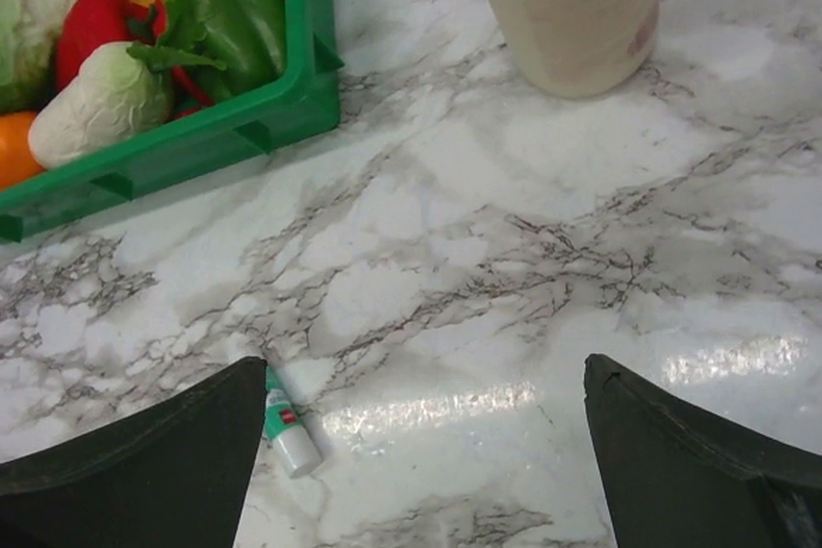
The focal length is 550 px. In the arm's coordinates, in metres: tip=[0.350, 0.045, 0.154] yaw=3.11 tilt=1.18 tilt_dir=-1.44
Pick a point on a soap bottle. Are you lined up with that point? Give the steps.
Soap bottle: at (577, 14)
Spot straight below the gripper: (539, 405)
Gap right in the image ≈ 0.043 m
Gap up in the image ≈ 0.156 m
Image right, in the arm's axes = (cos(yaw), sin(yaw)) = (cos(3.11), sin(3.11)) = (-1.000, 0.032)
Image up, in the arm's axes = (-sin(yaw), cos(yaw)) = (-0.032, -1.000)
Move = gap right × image right + gap up × image up = 0.043 × (-1.000, 0.032) + 0.156 × (-0.032, -1.000) = (-0.048, -0.155) m
Target = tip + move = (0.350, 0.045) + (-0.048, -0.155) = (0.302, -0.110) m
Length of the move = √((-0.048)² + (-0.155)²) = 0.162 m
Lined up (within 0.02 m)? 0.162 ≥ 0.02, so no
